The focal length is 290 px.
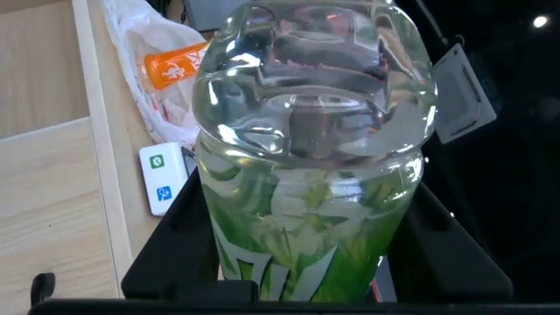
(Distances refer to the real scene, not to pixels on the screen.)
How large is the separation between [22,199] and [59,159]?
0.053 m

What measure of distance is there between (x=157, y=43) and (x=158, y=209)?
40.6 cm

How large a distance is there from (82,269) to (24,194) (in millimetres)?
107

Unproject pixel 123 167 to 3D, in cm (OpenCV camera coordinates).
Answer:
(-19.3, 1.5, 35.0)

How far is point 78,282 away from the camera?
28.2 cm

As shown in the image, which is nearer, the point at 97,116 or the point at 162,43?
the point at 97,116

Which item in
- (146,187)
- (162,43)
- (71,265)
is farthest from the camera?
(162,43)

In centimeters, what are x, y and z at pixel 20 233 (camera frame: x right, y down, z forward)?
(-26.9, 8.0, 29.3)

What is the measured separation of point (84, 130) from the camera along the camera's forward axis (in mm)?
333

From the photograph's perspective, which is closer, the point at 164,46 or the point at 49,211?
the point at 49,211

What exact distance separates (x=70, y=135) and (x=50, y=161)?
35 millimetres

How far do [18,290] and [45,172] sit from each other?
11.8cm

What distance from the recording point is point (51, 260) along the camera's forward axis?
0.287 m

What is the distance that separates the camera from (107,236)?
0.979ft

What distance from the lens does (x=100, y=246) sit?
295 millimetres

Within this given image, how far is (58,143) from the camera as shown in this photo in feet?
1.067

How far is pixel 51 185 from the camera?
0.311 meters

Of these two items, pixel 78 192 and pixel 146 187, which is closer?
pixel 78 192

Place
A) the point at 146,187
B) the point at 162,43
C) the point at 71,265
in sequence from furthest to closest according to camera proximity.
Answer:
the point at 162,43 > the point at 146,187 > the point at 71,265

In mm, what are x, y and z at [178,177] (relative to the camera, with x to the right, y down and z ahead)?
(-142, 30, 398)

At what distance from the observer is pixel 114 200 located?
0.313m

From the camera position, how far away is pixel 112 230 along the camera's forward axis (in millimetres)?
302

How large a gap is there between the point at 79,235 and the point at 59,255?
0.024 metres
